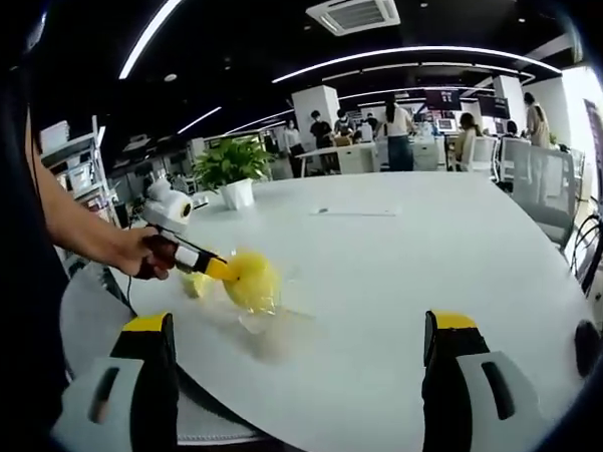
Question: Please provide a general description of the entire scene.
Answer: The photo shows an office with a dark ceiling and long linear lights, viewed across a large white table. On the left, a person's hand holds a device against a yellow object near clear plastic, with a leafy plant in a white pot behind it. Several people are standing or sitting near desks in the background.

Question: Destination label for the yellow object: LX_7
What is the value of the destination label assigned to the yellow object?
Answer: The destination label for the yellow object is LX_7.

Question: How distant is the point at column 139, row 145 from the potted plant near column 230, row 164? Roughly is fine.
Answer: 18 ft

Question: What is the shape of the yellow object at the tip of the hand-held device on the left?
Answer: The yellow object is roughly round.

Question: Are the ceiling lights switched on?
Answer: Yes, the ceiling lights are switched on.

